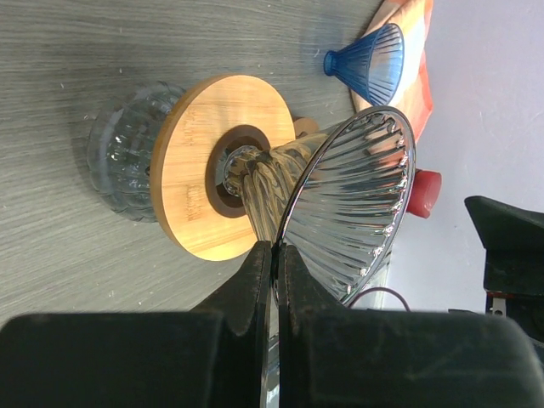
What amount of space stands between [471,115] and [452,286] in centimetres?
38.0

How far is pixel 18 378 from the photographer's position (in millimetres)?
31

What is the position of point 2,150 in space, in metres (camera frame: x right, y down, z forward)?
(-0.164, -0.033, 0.225)

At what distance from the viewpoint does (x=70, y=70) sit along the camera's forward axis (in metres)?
0.241

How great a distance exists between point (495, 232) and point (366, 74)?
21.6cm

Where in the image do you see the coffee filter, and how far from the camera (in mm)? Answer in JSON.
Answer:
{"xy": [350, 204], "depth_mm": 208}

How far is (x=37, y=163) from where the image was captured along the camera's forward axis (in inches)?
9.50

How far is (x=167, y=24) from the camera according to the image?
11.26 inches

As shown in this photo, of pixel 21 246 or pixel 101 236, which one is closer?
pixel 21 246

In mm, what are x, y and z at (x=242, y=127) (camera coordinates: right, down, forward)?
(-18, -48, 228)

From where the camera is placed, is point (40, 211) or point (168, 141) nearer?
point (168, 141)

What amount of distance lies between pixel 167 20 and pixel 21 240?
19.2 cm

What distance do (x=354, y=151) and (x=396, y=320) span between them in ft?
0.531

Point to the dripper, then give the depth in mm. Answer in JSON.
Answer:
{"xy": [189, 170], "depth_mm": 205}

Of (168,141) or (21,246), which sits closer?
(168,141)

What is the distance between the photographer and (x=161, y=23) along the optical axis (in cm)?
28.2

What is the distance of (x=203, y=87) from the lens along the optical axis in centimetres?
20.0

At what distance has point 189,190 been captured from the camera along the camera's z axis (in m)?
0.209

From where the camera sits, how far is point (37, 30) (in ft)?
0.728
